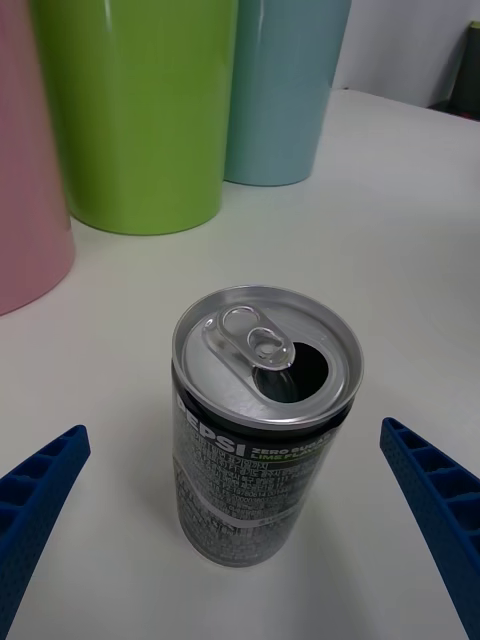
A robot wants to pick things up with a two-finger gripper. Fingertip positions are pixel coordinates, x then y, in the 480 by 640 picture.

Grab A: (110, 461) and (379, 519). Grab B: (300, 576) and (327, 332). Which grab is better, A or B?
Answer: B

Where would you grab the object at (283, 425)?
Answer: [[143, 386], [374, 431]]

